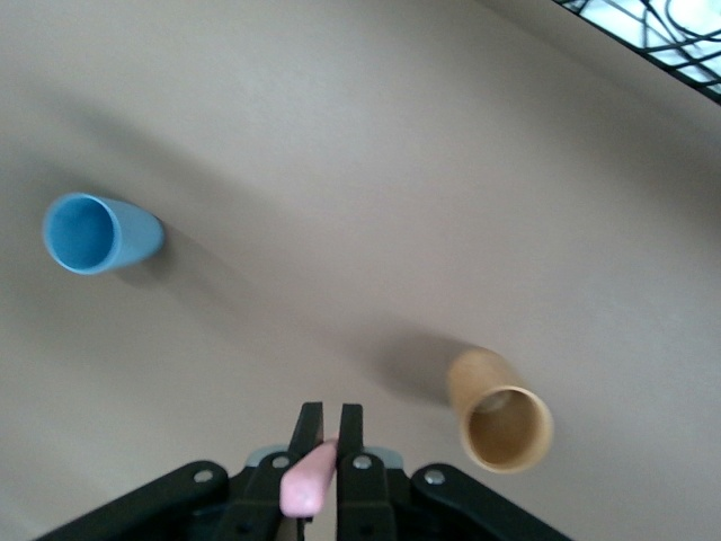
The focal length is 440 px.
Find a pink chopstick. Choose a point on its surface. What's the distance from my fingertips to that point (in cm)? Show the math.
Where the fingertips would meet: at (334, 431), depth ≈ 16.4 cm
Pink chopstick: at (306, 481), depth ≈ 10.8 cm
Ahead = object depth − fingertip depth = 10.8 − 16.4 = -5.6 cm
Right of the fingertips ≈ -0.3 cm
Down from the fingertips ≈ -0.8 cm
Distance = √(ahead² + right² + down²) = √((-5.6)² + (-0.3)² + (-0.8)²) = 5.7 cm
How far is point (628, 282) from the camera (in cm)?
49.3
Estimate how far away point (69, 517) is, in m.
0.587
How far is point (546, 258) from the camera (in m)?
0.498
